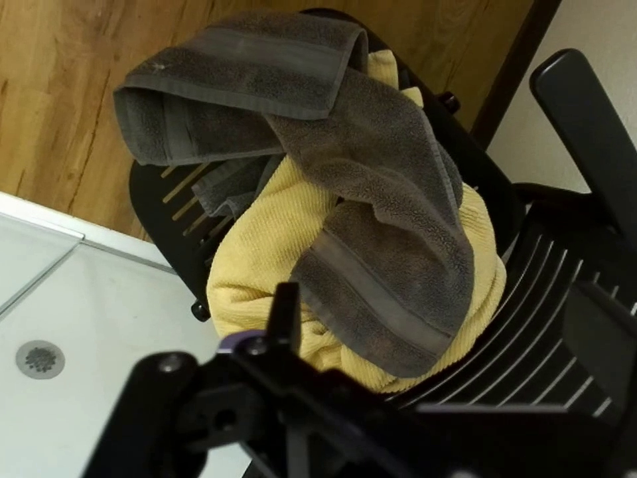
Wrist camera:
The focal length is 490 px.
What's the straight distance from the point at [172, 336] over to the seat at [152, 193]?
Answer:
Roughly 0.382 m
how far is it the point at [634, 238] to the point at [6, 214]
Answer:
Roughly 1.239 m
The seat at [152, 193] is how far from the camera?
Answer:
Roughly 0.687 m
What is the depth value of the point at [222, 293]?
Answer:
Roughly 0.663 m
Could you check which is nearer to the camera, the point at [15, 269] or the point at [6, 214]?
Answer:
The point at [15, 269]
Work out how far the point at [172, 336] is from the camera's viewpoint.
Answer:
Roughly 0.968 m
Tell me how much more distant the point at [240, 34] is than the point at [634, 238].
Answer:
Roughly 0.127 m
